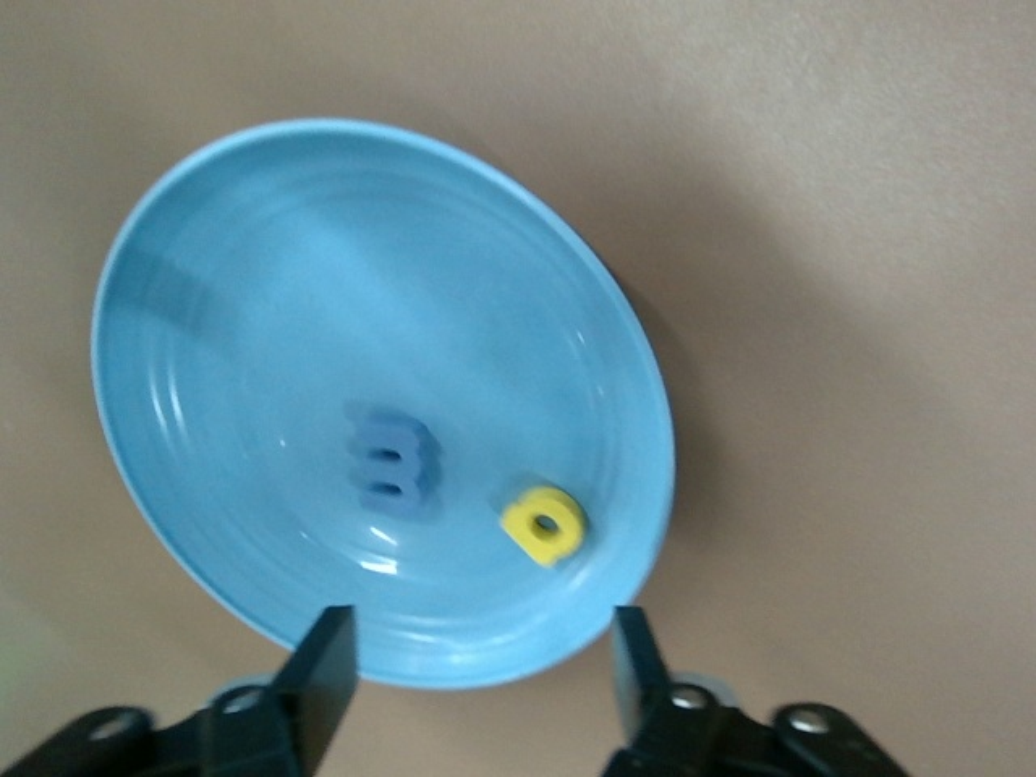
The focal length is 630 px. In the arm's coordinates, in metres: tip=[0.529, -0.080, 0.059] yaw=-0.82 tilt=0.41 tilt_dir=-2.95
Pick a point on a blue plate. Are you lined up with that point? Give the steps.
Blue plate: pixel (321, 279)
Where the gripper would land: (528, 511)
Error right in the picture ≈ -0.071 m
Error up in the picture ≈ 0.075 m
Picture right, in the arm's axes = (cos(yaw), sin(yaw)) = (cos(-0.82), sin(-0.82)) = (0.682, -0.731)
Picture up, in the arm's axes = (-sin(yaw), cos(yaw)) = (0.731, 0.682)
Move = error right × picture right + error up × picture up = -0.071 × (0.682, -0.731) + 0.075 × (0.731, 0.682) = (0.006, 0.103) m
New position = tip + move = (0.529, -0.080) + (0.006, 0.103) = (0.535, 0.023) m
Distance to move = √(0.006² + 0.103²) = 0.103 m
Lined up (within 0.02 m)? 0.103 ≥ 0.02, so no
